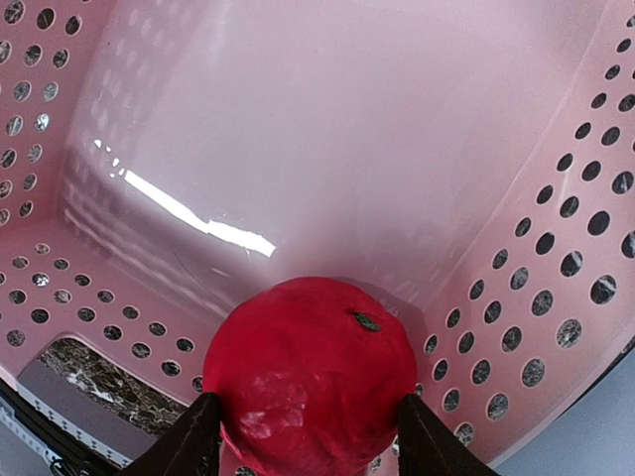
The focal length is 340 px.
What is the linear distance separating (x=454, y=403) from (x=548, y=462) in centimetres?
23.6

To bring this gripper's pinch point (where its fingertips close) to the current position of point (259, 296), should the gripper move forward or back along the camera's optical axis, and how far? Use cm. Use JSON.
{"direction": "forward", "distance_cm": 2.0}

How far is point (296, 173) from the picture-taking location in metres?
0.131

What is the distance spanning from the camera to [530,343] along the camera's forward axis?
8.2 centimetres

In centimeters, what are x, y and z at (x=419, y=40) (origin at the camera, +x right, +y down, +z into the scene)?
(4.2, -7.4, 10.8)

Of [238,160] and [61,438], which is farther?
[61,438]

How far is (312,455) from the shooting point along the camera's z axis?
0.082 metres

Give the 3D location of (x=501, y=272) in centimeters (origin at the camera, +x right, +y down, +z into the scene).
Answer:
(7.0, 1.2, 11.0)

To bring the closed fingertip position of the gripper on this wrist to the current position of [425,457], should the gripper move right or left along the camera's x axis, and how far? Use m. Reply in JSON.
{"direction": "right", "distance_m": 0.028}

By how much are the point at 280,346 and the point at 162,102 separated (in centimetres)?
10.7

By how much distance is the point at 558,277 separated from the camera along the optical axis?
0.273ft

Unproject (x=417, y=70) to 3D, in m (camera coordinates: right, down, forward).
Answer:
(0.041, -0.063, 0.112)

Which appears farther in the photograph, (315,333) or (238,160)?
(238,160)

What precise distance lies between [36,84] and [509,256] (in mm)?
195

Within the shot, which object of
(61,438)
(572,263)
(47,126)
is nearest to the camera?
(572,263)

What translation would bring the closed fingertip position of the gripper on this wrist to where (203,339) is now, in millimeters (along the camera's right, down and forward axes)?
(-49, -5, 55)

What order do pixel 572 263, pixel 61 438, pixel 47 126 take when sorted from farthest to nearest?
pixel 61 438, pixel 47 126, pixel 572 263

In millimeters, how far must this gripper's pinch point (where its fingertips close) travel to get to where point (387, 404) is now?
23

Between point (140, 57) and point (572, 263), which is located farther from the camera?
point (140, 57)

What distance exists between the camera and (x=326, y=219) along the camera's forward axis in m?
0.136

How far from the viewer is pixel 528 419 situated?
69mm

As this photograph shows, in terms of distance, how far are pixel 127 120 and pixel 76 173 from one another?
0.135ft

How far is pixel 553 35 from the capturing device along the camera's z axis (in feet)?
0.322

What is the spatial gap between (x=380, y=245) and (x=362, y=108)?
0.055m

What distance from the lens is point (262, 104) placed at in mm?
122

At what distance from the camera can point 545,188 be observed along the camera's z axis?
104 mm

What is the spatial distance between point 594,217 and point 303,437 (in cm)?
10.6
